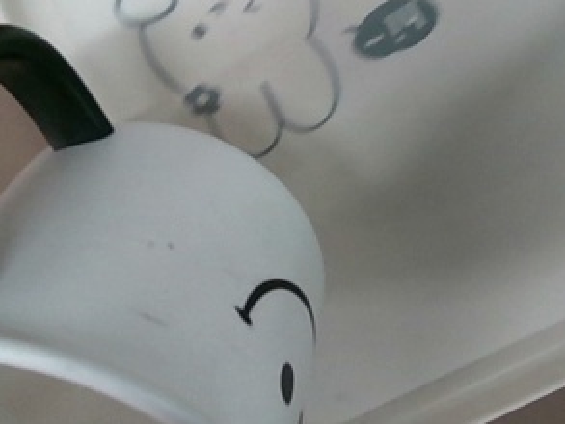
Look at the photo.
Prompt: Any idea how far point <176, 216> is from the cup seen at <72, 342>, in millimetres? Just the number.
Response: 37

